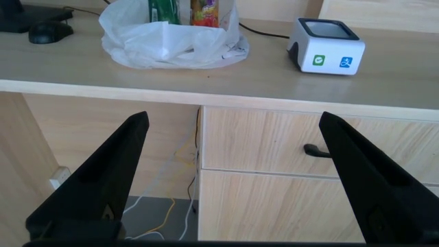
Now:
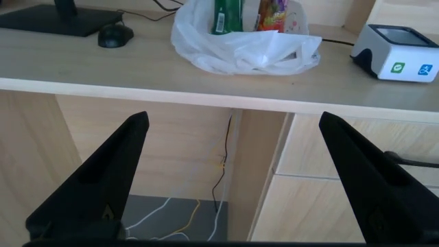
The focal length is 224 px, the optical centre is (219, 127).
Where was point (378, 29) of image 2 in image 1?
[306, 23]
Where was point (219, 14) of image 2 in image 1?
[153, 10]
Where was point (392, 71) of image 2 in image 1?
[314, 63]
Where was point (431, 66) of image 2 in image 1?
[351, 58]
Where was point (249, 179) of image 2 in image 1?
hidden
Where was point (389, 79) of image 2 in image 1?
[313, 71]
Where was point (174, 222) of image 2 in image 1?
[148, 221]
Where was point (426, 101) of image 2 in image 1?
[339, 93]
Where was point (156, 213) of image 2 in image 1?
[131, 212]
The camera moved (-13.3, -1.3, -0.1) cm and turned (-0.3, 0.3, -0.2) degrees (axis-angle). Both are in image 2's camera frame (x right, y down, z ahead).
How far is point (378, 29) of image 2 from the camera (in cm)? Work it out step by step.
Same point in image 1: (306, 23)
Lens distortion: small
Corrected for the turn = (306, 23) rotated by (0.3, -0.3, 0.2) degrees = (305, 22)
Parallax in x = 305 − 378 = -73 px
Pixels from centre = 305 − 219 = 86 px
Depth = (focal length × move right − pixels from centre × move ahead) ÷ parallax = (224 × (-13.3) − 86 × (-0.1)) ÷ (-73) = (-2979.2 − (-8.6)) ÷ (-73) = -2970.6 ÷ (-73) = 40.7 cm
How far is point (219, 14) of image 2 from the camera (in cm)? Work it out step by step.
Same point in image 1: (153, 10)
Lens distortion: small
Corrected for the turn = (153, 10) rotated by (0.3, -0.3, 0.2) degrees = (152, 8)
Parallax in x = 152 − 219 = -67 px
Pixels from centre = 152 − 219 = -67 px
Depth = (focal length × move right − pixels from centre × move ahead) ÷ parallax = (224 × (-13.3) − (-67) × (-0.1)) ÷ (-67) = (-2979.2 − 6.7) ÷ (-67) = -2985.9 ÷ (-67) = 44.6 cm
